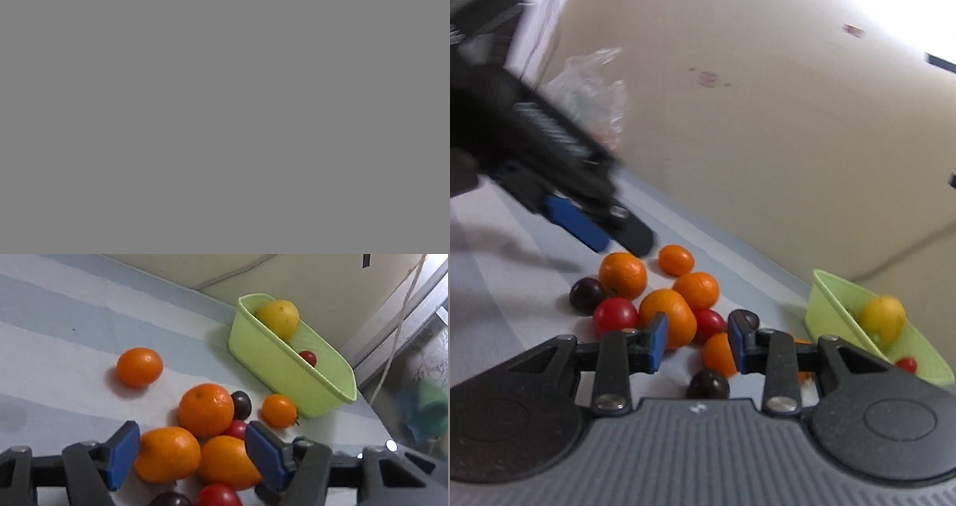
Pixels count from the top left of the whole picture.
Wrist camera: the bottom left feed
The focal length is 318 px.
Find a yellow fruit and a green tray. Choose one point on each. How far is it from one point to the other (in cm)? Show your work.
Yellow fruit: pixel (280, 317), depth ≈ 40.2 cm
Green tray: pixel (275, 368), depth ≈ 32.7 cm
Difference in the image plane ≈ 6.8 cm
Depth difference = 40.2 - 32.7 = 7.5 cm
Total distance = sqrt(difference in the image plane^2 + depth difference^2) = sqrt(6.8^2 + 7.5^2) = 10.1 cm
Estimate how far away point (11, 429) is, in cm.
14.4
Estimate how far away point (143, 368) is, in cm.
21.4
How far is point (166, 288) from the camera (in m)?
0.387
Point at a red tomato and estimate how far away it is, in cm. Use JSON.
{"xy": [218, 501], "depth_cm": 16.2}
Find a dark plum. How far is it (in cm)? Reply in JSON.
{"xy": [171, 505], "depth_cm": 15.0}
